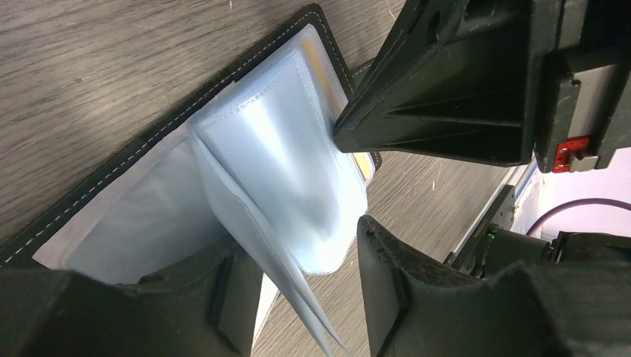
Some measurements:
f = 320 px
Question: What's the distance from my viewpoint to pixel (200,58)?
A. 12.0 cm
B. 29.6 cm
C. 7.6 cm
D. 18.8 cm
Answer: A

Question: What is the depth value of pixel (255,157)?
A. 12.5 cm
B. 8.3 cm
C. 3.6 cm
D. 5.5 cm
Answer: A

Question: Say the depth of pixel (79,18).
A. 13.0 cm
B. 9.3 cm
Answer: B

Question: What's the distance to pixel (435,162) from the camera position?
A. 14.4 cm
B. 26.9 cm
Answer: B

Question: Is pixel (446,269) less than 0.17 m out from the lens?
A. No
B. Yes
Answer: B

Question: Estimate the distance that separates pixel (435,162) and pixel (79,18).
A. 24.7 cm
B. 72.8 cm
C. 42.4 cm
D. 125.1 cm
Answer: A

